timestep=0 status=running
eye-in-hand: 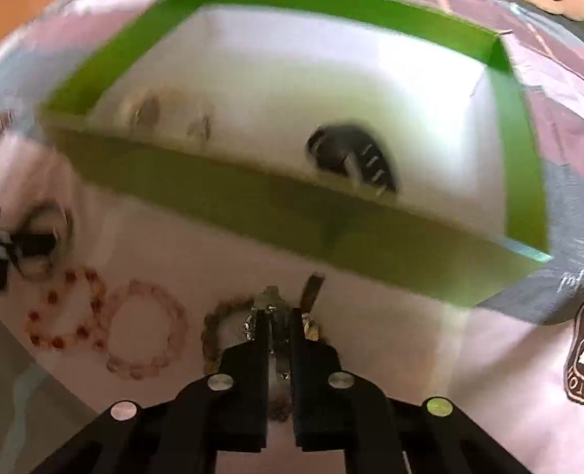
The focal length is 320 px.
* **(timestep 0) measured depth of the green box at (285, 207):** 13.2 cm
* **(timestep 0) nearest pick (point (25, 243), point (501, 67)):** Point (25, 243)
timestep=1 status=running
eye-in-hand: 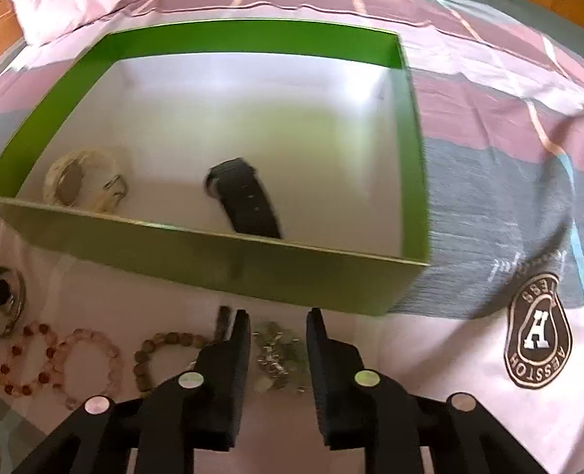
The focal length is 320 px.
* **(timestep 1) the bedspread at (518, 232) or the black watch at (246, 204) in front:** The black watch
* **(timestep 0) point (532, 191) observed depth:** 11.9 cm
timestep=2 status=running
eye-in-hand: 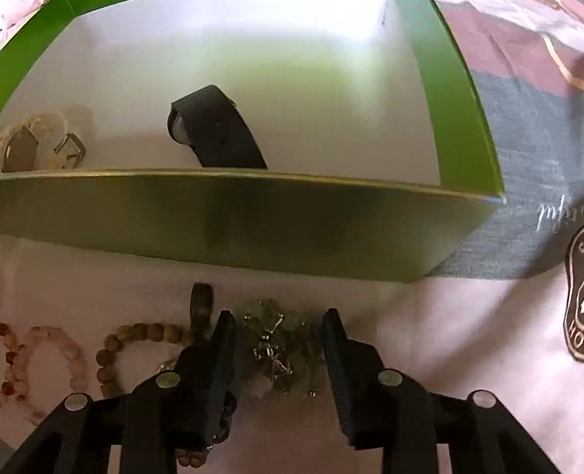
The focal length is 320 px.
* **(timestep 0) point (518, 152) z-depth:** 14.0 cm
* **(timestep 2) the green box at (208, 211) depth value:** 8.4 cm
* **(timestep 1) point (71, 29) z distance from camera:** 41.1 cm
